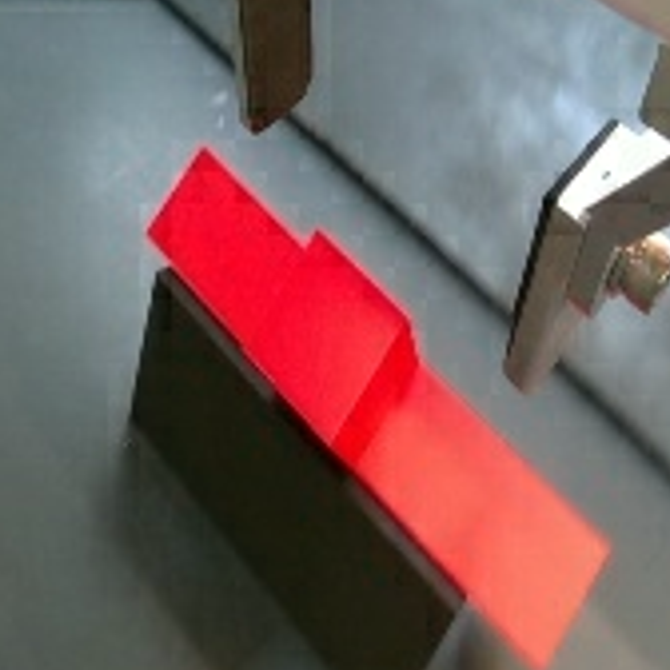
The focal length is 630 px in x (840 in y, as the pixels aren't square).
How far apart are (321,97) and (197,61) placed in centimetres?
9.3

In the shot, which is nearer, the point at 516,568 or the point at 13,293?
the point at 516,568

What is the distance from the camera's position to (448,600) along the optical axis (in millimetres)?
162

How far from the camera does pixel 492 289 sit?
38.8 centimetres

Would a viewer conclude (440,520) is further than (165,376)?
No

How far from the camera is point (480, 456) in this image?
0.170 metres

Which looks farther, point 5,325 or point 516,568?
point 5,325

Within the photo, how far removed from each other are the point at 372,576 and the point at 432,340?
0.177 meters

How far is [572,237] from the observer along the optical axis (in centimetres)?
10.5

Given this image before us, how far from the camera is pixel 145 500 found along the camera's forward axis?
20.6cm

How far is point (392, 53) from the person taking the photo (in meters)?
0.442

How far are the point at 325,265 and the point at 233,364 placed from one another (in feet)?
0.155

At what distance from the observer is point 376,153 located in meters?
0.425

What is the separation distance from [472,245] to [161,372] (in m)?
0.244

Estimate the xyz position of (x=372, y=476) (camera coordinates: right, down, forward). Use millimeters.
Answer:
(11, 30, 175)

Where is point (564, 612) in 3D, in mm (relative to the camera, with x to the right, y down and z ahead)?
(59, 53, 158)

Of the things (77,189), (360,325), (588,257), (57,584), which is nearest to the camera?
(588,257)

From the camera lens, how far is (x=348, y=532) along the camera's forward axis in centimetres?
17.6

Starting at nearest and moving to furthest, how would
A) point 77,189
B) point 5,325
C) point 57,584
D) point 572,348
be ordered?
1. point 57,584
2. point 5,325
3. point 77,189
4. point 572,348

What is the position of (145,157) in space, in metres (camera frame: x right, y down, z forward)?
(-0.103, -0.072, 0.342)

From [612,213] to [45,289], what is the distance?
218 mm

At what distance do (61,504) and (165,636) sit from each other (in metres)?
0.046

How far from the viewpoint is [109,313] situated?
25.4 cm
